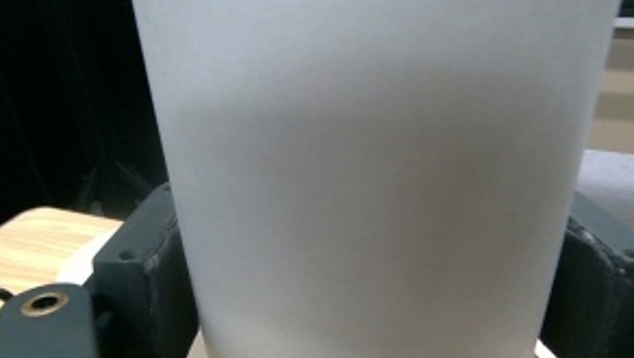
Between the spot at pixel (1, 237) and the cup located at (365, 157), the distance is 59.8 cm.
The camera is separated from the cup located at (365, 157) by 4.7 cm.
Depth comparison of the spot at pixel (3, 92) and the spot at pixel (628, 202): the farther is the spot at pixel (628, 202).
